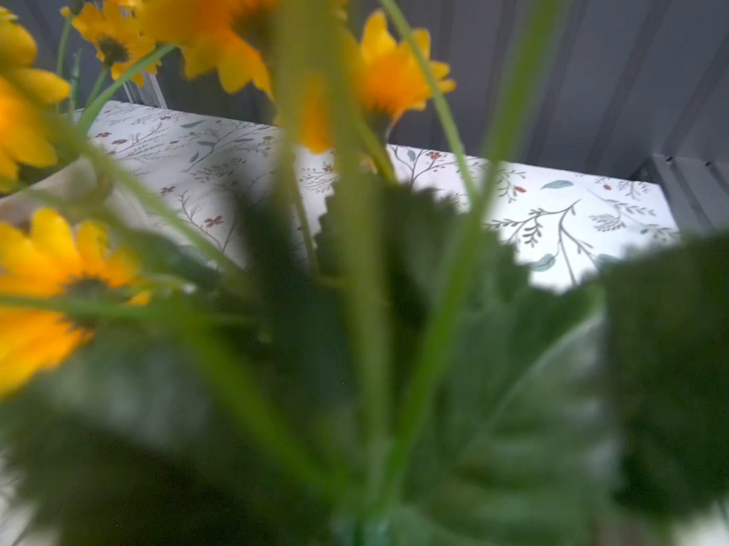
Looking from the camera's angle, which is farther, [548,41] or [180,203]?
[548,41]

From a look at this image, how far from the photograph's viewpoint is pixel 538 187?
0.259 m

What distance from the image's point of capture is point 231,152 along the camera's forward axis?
0.318 meters

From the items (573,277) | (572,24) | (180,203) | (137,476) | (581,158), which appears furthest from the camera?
(581,158)

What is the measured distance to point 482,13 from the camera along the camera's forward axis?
30.1 centimetres

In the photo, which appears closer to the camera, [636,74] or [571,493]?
[571,493]

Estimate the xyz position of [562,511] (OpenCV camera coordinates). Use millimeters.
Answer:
(41, 46, 67)

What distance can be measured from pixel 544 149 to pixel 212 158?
1.133ft

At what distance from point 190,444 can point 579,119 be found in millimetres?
394

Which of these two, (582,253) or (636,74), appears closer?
(582,253)

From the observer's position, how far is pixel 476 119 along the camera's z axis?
355mm

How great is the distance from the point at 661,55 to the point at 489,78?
0.137 meters

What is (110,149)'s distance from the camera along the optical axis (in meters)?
0.333

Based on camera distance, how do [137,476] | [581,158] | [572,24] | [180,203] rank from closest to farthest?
[137,476], [180,203], [572,24], [581,158]

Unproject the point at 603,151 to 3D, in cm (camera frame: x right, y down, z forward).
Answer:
(24.2, -11.6, 32.1)

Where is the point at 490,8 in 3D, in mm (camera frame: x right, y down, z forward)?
(119, -234, 296)

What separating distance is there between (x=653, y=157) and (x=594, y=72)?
0.096 m

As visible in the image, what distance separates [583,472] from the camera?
0.070 m

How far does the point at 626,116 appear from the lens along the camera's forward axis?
0.299 metres

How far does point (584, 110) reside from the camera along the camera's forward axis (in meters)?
0.309

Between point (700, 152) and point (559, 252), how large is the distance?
0.745 feet

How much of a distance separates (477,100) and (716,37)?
18.2 centimetres

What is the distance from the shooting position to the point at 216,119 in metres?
0.392
